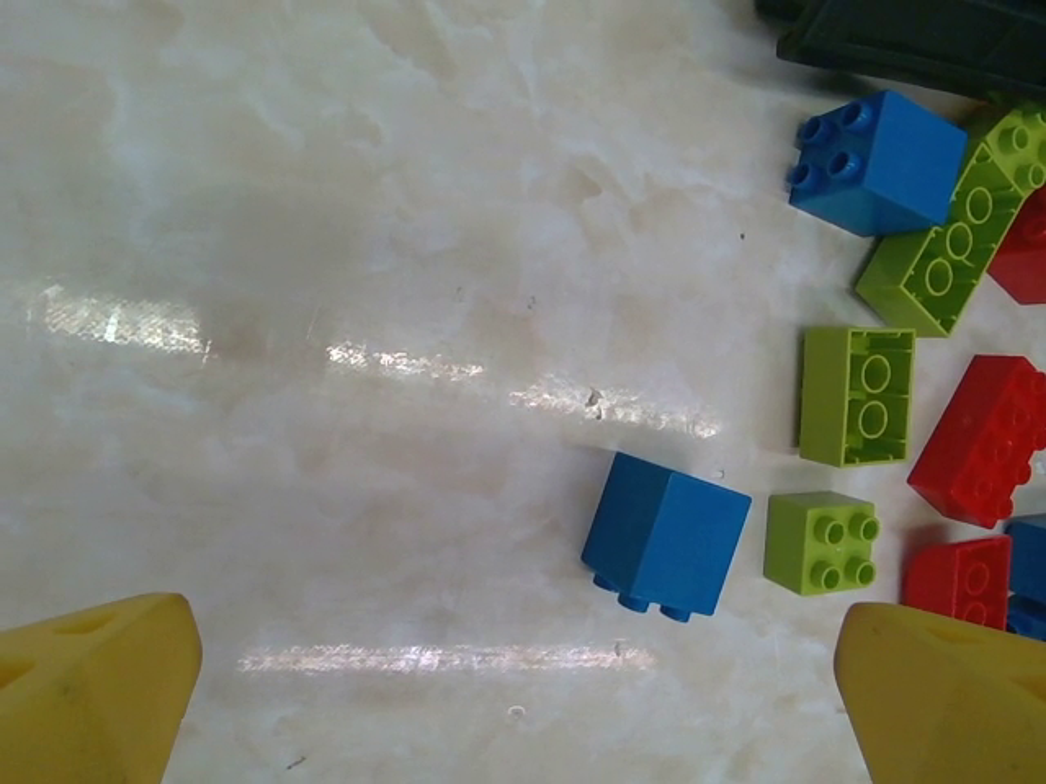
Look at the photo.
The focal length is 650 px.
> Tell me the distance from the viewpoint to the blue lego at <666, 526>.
Roughly 7.3 inches
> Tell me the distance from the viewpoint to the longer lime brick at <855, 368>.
Roughly 8.7 inches
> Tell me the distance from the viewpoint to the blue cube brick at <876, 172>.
Roughly 7.9 inches
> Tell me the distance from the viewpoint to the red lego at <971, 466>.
Roughly 9.7 inches
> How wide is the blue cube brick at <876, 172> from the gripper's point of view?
Roughly 2.0 inches
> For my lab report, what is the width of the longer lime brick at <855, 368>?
Roughly 1.5 inches
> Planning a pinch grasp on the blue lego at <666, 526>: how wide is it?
Roughly 1.7 inches
